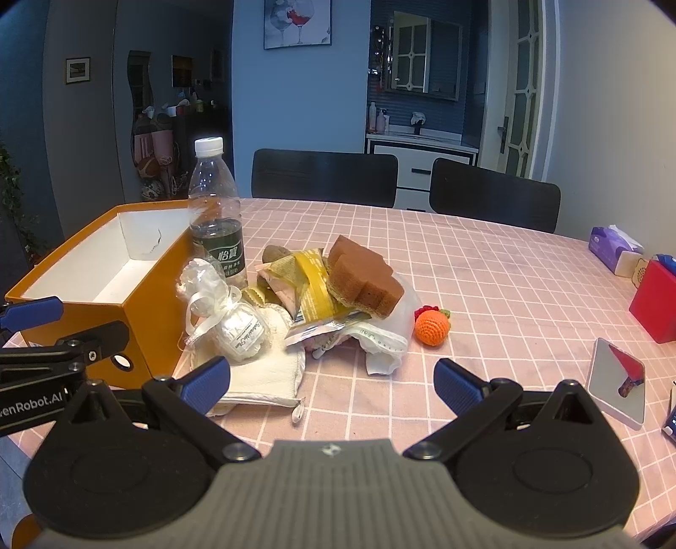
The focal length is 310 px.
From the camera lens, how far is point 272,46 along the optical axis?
157.7 centimetres

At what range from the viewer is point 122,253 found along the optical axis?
1.625ft

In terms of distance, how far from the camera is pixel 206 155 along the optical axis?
298 millimetres

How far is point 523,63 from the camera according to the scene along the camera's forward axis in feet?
4.105

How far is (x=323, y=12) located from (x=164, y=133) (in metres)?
1.848

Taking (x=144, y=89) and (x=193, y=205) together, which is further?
(x=144, y=89)

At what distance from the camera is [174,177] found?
2.641 meters

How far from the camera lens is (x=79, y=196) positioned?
5.735 ft

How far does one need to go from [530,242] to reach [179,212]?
75.4 centimetres

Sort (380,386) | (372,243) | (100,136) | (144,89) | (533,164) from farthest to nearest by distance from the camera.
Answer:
(144,89), (100,136), (533,164), (372,243), (380,386)

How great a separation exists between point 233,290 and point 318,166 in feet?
1.970

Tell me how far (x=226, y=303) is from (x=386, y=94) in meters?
2.453

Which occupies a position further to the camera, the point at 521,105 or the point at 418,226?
the point at 521,105

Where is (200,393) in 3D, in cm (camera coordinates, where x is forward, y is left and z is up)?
(10.0, 4.7, -3.8)

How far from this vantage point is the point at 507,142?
5.371 feet

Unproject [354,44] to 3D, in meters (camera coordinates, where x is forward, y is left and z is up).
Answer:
(1.541, -0.119, 1.474)

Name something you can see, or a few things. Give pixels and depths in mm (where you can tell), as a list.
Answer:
- red box (655, 300)
- small mirror (619, 380)
- capped water bottle (218, 228)
- open orange box (140, 313): 250 mm
- purple tissue pack (613, 245)
- crocheted orange (431, 327): 348 mm

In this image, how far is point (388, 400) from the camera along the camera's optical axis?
0.298m
